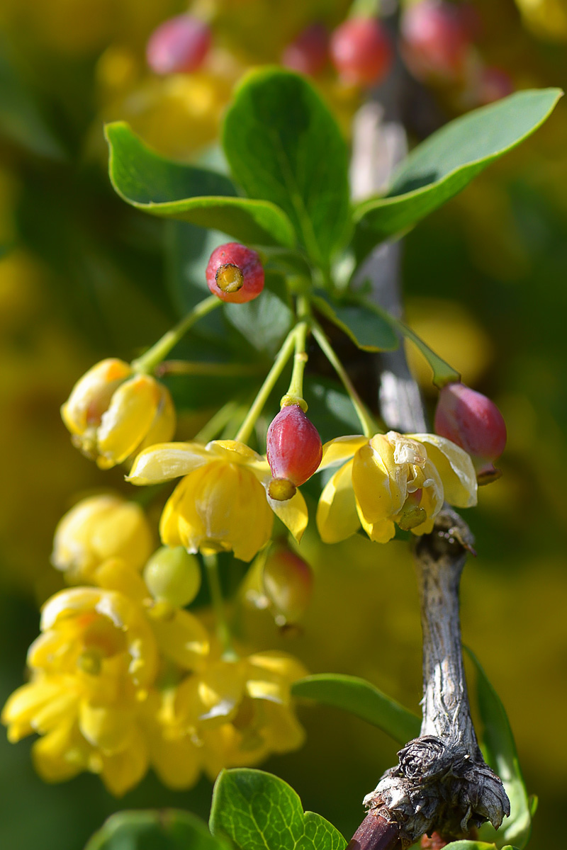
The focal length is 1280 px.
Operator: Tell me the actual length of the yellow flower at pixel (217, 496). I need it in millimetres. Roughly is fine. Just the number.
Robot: 16
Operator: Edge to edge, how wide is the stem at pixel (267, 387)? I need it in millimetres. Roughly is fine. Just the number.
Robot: 1
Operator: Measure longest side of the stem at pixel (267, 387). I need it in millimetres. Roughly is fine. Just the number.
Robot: 12
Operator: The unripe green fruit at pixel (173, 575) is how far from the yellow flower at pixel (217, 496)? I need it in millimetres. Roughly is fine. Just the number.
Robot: 15
